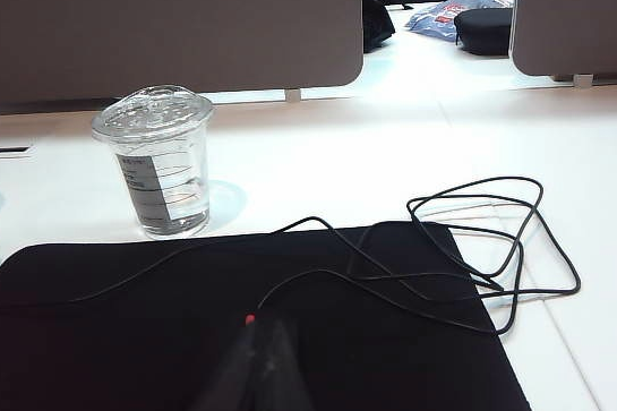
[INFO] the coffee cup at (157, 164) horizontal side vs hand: Left
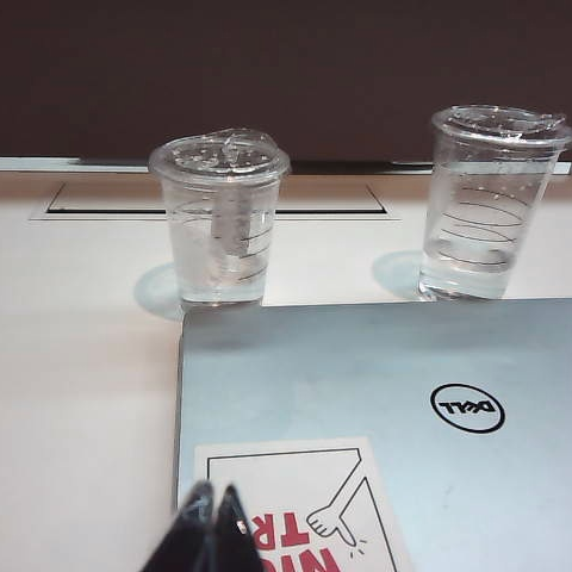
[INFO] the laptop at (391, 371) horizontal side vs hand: Right
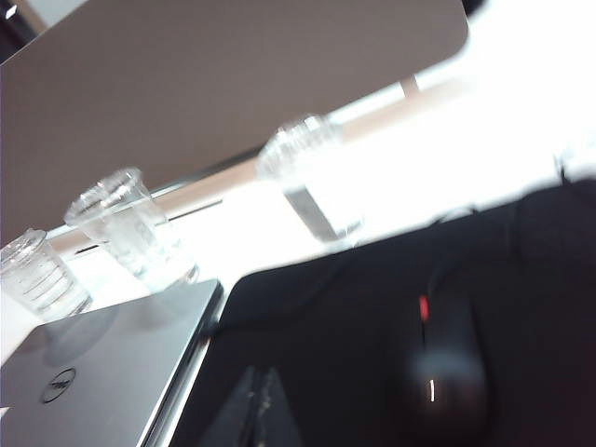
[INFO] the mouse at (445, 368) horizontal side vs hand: Right
